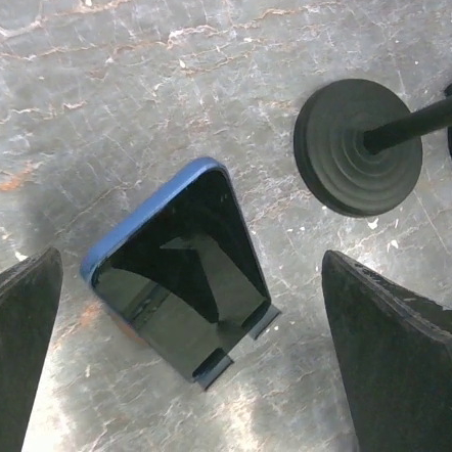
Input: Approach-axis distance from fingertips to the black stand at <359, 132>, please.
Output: Looks like 18.3 centimeters.
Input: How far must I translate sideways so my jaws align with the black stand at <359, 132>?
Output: Roughly 12.8 centimeters to the right.
